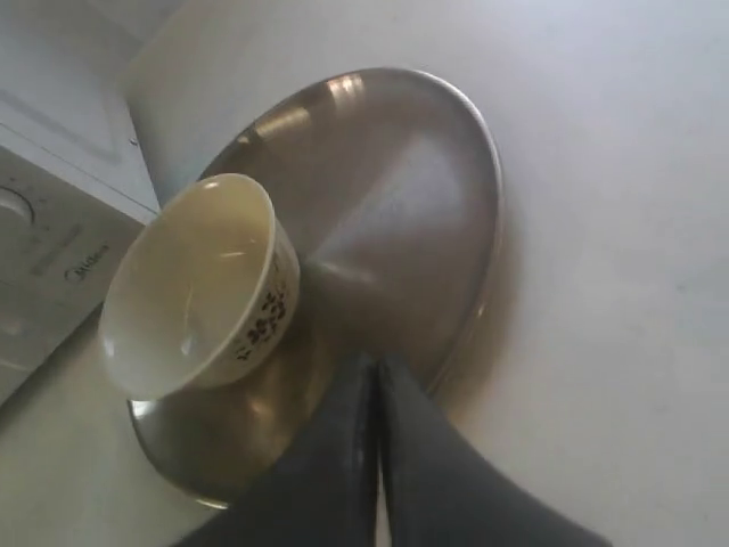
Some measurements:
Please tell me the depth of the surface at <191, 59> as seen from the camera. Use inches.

The surface at <191, 59> sits about 23.4 inches away.

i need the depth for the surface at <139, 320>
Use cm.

35.1 centimeters, roughly.

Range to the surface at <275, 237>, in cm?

Estimated at 28.3 centimeters.

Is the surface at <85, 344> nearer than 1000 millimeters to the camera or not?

Yes

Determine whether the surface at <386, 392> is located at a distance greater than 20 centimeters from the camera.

No

